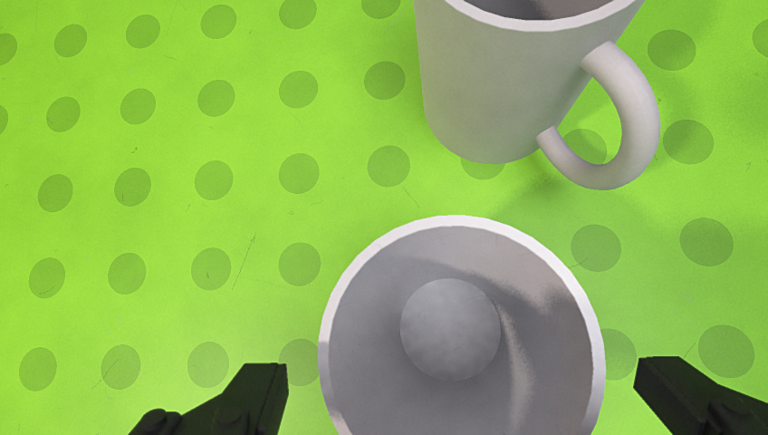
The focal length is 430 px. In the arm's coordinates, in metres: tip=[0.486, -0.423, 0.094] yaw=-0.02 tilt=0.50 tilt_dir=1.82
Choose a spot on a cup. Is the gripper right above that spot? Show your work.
Cup: pixel (460, 336)
Spot straight below the gripper: (453, 338)
Gap right in the image ≈ 0.004 m
Gap up in the image ≈ 0.001 m
Image right, in the arm's axes = (cos(yaw), sin(yaw)) = (cos(-0.02), sin(-0.02)) = (1.000, -0.020)
Image up, in the arm's axes = (-sin(yaw), cos(yaw)) = (0.020, 1.000)
Move = gap right × image right + gap up × image up = 0.004 × (1.000, -0.020) + 0.001 × (0.020, 1.000) = (0.004, 0.001) m
Target = tip + move = (0.486, -0.423) + (0.004, 0.001) = (0.490, -0.422) m
Distance to move = √(0.004² + 0.001²) = 0.004 m
Lined up (within 0.02 m)? 0.004 < 0.02, so yes
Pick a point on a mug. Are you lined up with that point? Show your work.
Mug: pixel (532, 81)
Spot straight below the gripper: (453, 338)
Gap right in the image ≈ 0.026 m
Gap up in the image ≈ 0.085 m
Image right, in the arm's axes = (cos(yaw), sin(yaw)) = (cos(-0.02), sin(-0.02)) = (1.000, -0.020)
Image up, in the arm's axes = (-sin(yaw), cos(yaw)) = (0.020, 1.000)
Move = gap right × image right + gap up × image up = 0.026 × (1.000, -0.020) + 0.085 × (0.020, 1.000) = (0.028, 0.084) m
Target = tip + move = (0.486, -0.423) + (0.028, 0.084) = (0.514, -0.339) m
Distance to move = √(0.028² + 0.084²) = 0.089 m
Lined up (within 0.02 m)? 0.089 ≥ 0.02, so no
